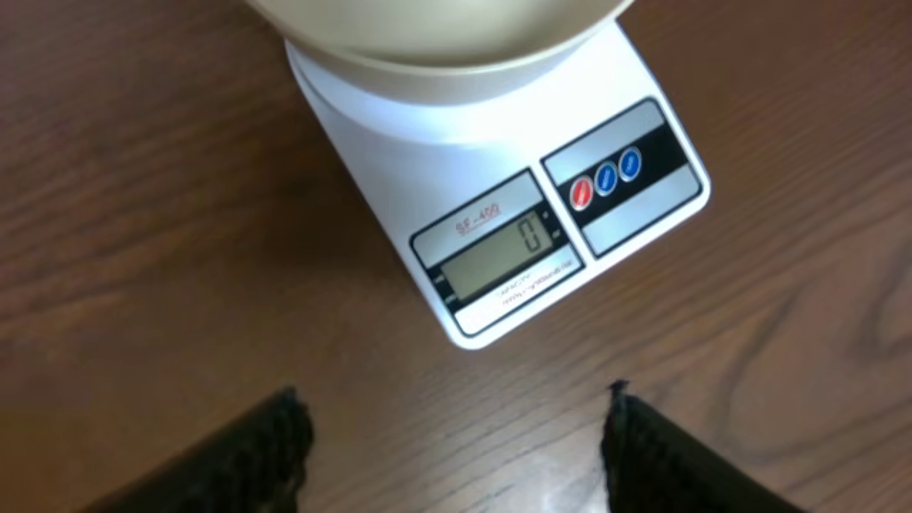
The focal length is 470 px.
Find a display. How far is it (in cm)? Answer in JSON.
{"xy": [517, 242], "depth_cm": 21.7}
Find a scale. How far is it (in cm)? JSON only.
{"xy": [523, 184], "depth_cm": 21.7}
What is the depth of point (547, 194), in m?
0.219
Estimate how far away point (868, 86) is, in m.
0.257
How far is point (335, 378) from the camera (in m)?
0.224
